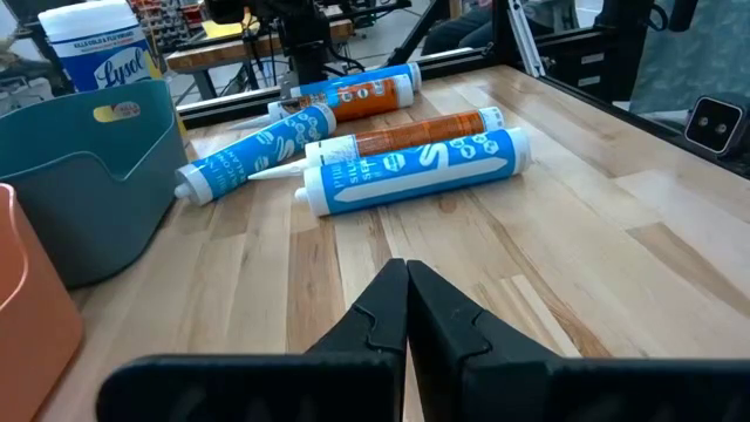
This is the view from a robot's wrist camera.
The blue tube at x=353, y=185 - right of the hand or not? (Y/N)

N.

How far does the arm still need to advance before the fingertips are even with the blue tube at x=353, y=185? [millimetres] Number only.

243

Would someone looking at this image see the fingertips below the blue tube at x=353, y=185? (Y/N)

Y.

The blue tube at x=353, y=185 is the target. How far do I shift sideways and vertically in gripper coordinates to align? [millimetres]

34 left; 40 down

